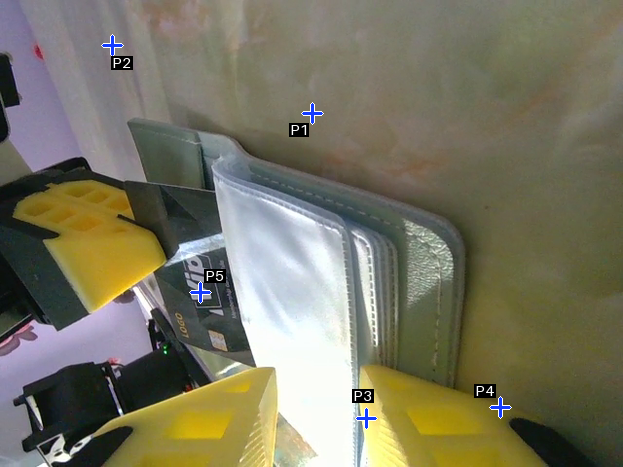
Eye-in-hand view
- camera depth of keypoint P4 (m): 0.067
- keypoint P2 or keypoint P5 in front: keypoint P5
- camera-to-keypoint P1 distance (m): 0.082
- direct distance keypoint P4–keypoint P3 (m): 0.033
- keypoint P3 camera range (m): 0.089
